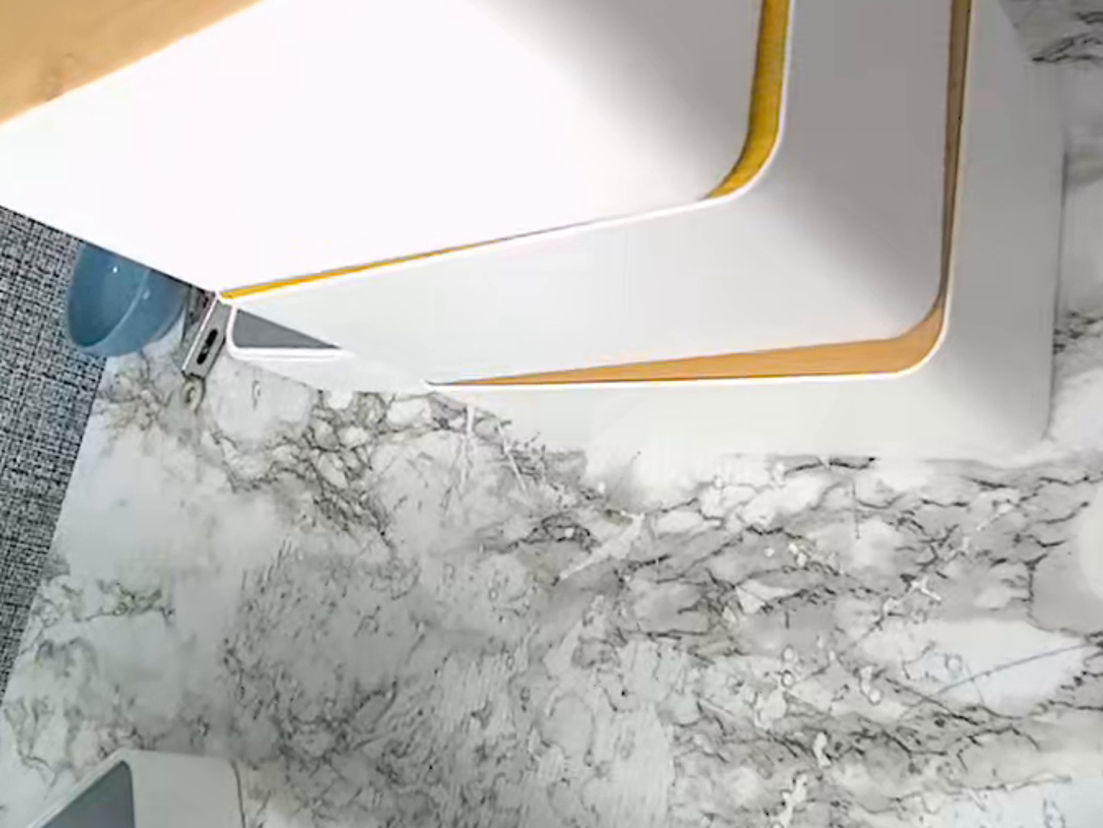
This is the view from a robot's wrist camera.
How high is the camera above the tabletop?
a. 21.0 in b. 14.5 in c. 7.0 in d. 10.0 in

b

